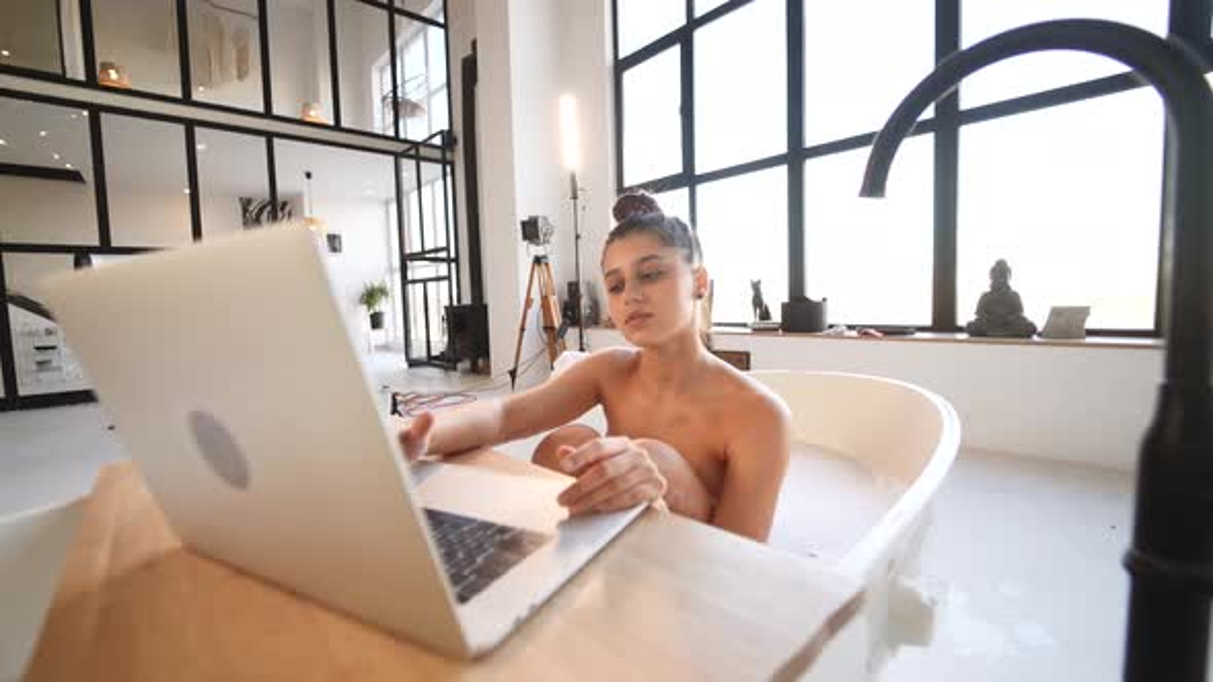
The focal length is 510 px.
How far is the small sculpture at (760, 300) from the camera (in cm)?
371.5
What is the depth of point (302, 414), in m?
0.316
